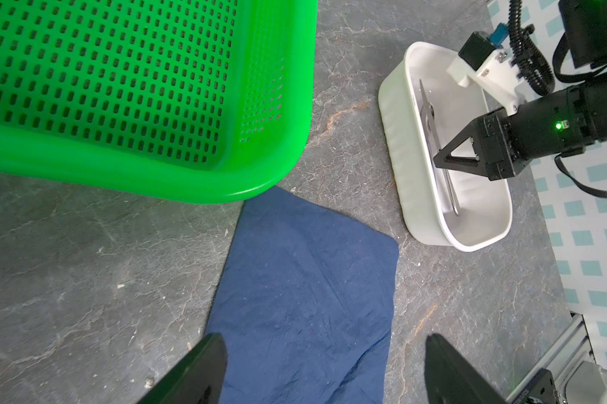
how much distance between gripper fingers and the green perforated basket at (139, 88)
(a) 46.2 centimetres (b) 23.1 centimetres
b
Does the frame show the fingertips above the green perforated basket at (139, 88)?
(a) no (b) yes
a
